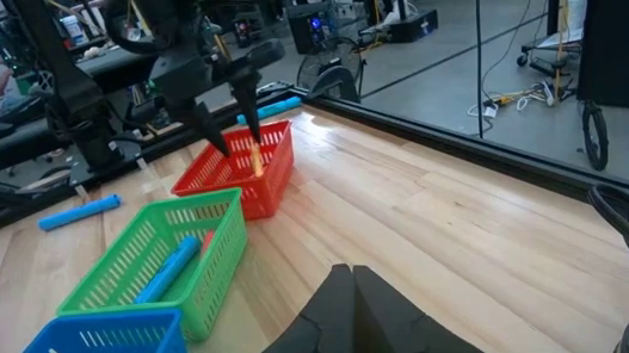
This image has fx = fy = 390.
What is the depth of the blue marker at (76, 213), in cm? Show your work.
Physical size ≈ 12.2 cm
Edge pixels: (40, 226), (120, 199)
Size in pixels = √((120 - 40)² + (226 - 199)²) = 84 px
Depth = focal length × physical size / size in pixels = 390 × 12.2 / 84 = 56.6 cm
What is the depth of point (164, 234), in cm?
41.3
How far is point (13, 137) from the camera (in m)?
0.89
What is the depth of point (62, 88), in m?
0.57
